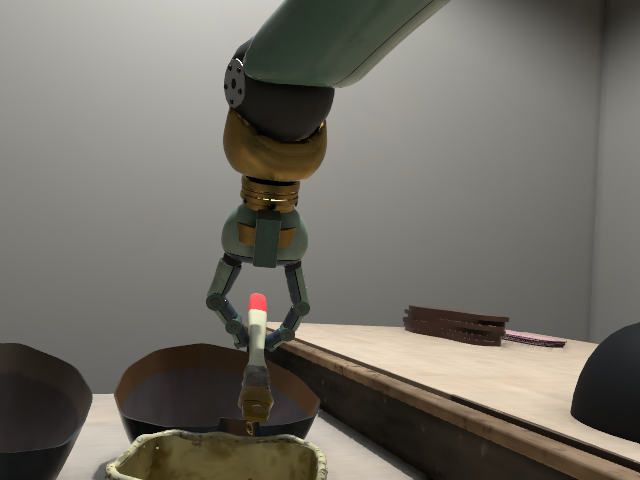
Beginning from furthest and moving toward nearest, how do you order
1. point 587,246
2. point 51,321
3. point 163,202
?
point 587,246 → point 163,202 → point 51,321

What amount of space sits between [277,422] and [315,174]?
3.620 feet

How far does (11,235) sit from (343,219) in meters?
0.80

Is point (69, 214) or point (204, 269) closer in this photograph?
point (69, 214)

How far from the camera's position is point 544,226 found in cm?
187.9

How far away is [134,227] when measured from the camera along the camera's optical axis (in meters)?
1.40

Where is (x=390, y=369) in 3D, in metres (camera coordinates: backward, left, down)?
(-0.621, -0.074, 0.136)

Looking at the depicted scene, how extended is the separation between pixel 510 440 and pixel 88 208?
3.868 ft

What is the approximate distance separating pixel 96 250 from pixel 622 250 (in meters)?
1.54

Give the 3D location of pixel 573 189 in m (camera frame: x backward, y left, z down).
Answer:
(-1.931, -0.826, -0.165)

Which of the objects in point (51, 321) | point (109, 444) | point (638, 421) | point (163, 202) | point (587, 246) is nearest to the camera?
point (638, 421)

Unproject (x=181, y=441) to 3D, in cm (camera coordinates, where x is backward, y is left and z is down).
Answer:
(-33.9, 7.9, 11.5)

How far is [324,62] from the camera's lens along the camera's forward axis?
29.7 centimetres

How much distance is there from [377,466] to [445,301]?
4.048 feet

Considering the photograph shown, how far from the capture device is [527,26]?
1.87 m

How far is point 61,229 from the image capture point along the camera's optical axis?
133.3 centimetres

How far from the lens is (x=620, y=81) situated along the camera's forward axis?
1.92m

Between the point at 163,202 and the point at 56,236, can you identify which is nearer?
the point at 56,236

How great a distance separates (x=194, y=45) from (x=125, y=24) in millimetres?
165

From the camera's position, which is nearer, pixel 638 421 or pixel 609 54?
pixel 638 421

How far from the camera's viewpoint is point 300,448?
33.6 centimetres

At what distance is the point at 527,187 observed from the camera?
1857 mm

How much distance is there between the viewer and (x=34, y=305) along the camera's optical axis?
130.8cm
